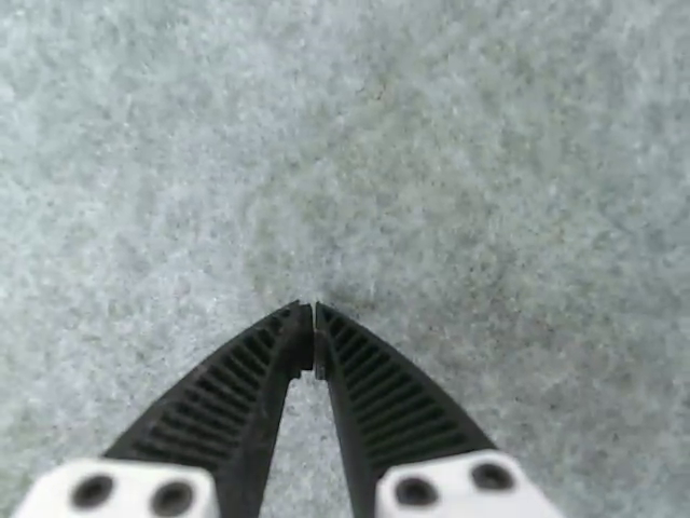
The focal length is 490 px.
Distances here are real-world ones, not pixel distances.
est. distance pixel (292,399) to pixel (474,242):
0.063 m
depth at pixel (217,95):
0.119 m
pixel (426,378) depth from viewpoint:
0.099 m
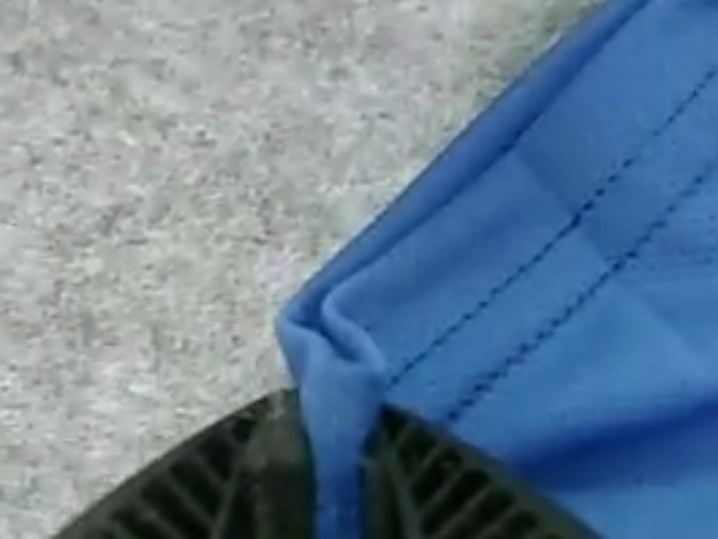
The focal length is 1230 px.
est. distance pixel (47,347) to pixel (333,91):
0.063 m
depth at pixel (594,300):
0.162 m
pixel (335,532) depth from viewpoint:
0.122 m
